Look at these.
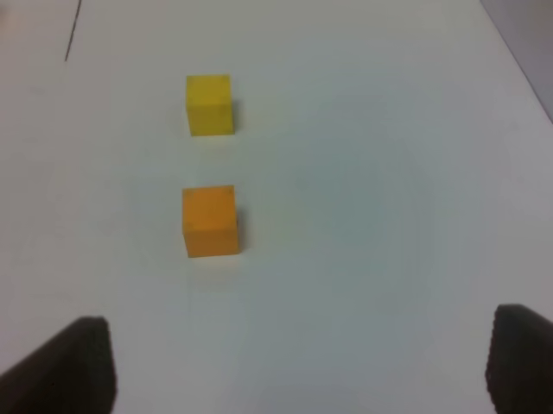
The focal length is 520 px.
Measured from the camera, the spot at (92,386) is 0.108 meters away.
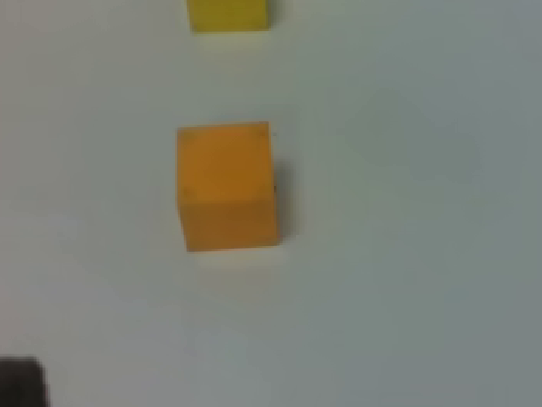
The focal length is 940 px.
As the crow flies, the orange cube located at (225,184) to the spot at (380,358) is 0.095 meters.
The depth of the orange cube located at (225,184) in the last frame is 0.386 meters.
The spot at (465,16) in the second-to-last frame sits 0.646 meters from the camera.
